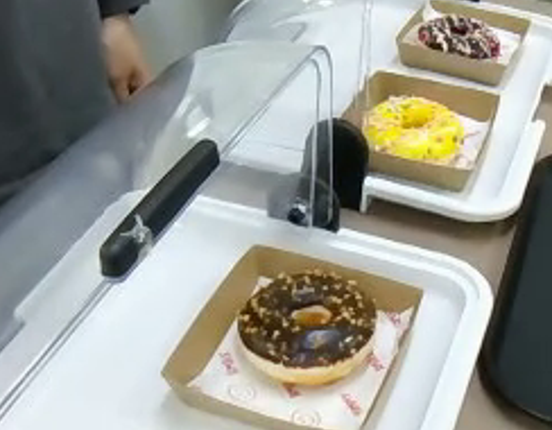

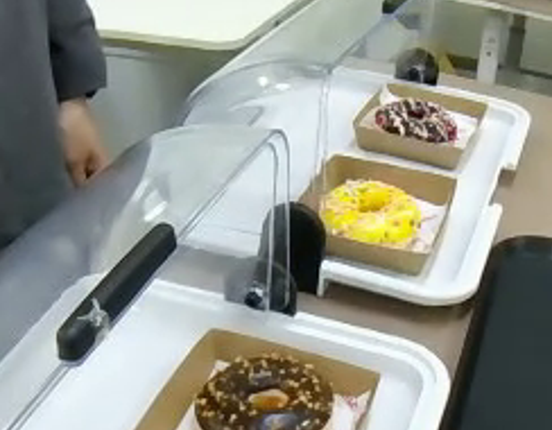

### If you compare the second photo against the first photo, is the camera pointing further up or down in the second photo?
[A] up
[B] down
A

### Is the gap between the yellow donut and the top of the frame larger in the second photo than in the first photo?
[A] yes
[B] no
A

